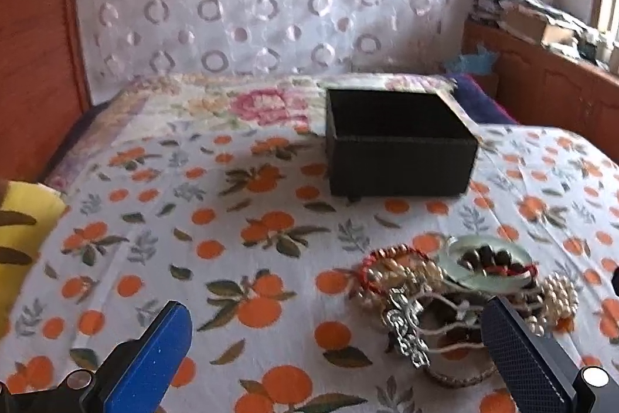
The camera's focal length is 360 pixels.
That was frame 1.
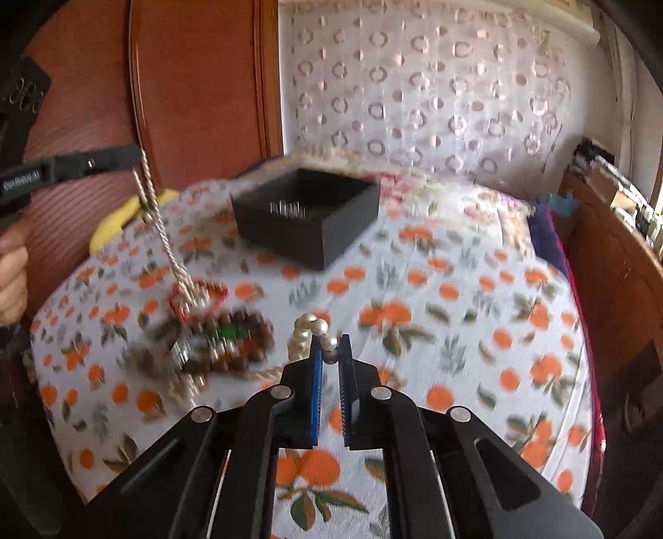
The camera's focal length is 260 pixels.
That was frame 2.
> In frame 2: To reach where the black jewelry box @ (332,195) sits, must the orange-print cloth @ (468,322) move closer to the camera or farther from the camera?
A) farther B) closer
A
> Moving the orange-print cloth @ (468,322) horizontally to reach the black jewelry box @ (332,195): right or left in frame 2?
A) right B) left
B
